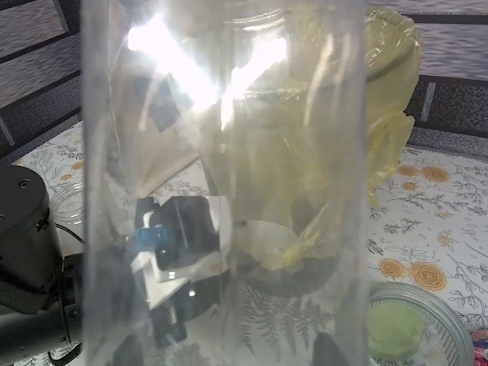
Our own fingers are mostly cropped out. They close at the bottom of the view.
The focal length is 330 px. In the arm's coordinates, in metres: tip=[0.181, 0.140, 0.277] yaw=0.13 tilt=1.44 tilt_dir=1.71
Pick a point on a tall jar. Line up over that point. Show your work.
Tall jar: pixel (217, 353)
Where the gripper would land: (225, 353)
Gap right in the picture ≈ 0.004 m
Gap up in the picture ≈ -0.024 m
Picture right, in the arm's axes = (cos(yaw), sin(yaw)) = (cos(0.13), sin(0.13)) = (0.992, 0.130)
Picture up, in the arm's axes = (-sin(yaw), cos(yaw)) = (-0.130, 0.992)
Move = gap right × picture right + gap up × picture up = 0.004 × (0.992, 0.130) + (-0.024) × (-0.130, 0.992) = (0.007, -0.023) m
Goal = tip + move = (0.181, 0.140) + (0.007, -0.023) = (0.188, 0.117) m
Distance to move = √(0.007² + (-0.023)²) = 0.024 m
Lined up before the move (within 0.02 m)? 0.024 ≥ 0.02, so no
